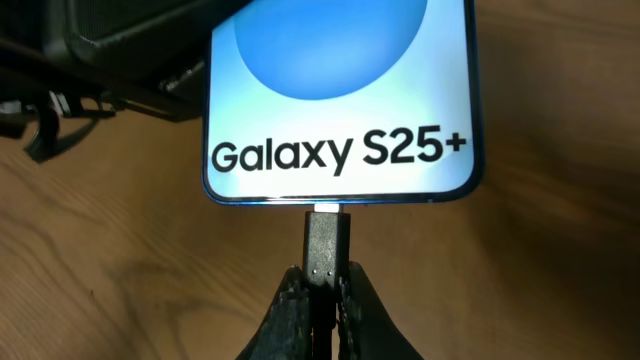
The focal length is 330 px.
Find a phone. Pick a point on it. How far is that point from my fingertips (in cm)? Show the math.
Where the fingertips would meet: at (316, 298), depth: about 9.5 cm
Phone: at (341, 120), depth: about 8.3 cm
Forward = object depth - fingertip depth = 8.3 - 9.5 = -1.2 cm
Right of the fingertips: about 0.7 cm
Down from the fingertips: about -5.0 cm
Distance = sqrt(forward^2 + right^2 + down^2) = sqrt((-1.2)^2 + 0.7^2 + (-5.0)^2) = 5.2 cm
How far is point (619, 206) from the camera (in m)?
0.243
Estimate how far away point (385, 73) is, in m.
0.082
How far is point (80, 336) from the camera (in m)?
0.343
